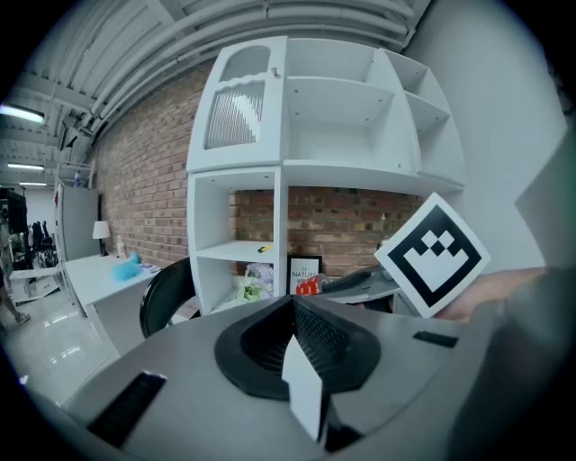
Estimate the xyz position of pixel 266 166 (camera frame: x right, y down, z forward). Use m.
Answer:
(-0.061, -0.165, 0.339)

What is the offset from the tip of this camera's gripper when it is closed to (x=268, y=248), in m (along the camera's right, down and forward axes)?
(-0.081, 0.017, 0.346)

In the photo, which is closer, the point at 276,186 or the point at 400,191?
the point at 276,186

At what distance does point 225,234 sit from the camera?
1.847 ft

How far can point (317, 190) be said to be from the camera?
2.074 feet

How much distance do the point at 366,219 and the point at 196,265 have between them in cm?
74.1

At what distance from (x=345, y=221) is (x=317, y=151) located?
0.35 m

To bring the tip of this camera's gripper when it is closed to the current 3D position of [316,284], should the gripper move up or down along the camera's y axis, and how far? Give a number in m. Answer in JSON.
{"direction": "down", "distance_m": 0.026}

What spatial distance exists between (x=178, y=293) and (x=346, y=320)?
511 millimetres

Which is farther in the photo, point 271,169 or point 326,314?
point 271,169

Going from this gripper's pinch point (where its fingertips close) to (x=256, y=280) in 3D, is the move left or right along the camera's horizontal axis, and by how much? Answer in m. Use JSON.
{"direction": "left", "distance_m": 0.105}

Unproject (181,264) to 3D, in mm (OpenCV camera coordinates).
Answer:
(-356, 118, 370)

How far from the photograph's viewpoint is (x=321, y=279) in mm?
196

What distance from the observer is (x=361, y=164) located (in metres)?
0.32

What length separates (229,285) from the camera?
1.918 ft

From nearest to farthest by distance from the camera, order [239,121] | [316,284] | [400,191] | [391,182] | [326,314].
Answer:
1. [326,314]
2. [316,284]
3. [239,121]
4. [391,182]
5. [400,191]

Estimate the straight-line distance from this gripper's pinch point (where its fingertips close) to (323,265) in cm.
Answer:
58.9

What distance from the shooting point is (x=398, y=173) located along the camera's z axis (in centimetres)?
31.4

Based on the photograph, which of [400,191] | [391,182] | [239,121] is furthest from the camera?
[400,191]

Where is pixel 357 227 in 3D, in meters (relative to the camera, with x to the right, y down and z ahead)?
(0.334, -0.005, 0.633)

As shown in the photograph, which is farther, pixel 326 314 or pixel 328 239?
pixel 328 239

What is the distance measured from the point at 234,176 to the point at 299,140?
369mm

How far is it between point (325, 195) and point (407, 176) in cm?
36.2

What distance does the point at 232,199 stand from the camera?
0.67 m

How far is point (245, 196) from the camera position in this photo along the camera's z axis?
66.2 centimetres

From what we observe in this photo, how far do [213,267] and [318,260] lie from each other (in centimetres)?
43.2

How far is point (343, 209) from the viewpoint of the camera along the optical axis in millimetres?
631
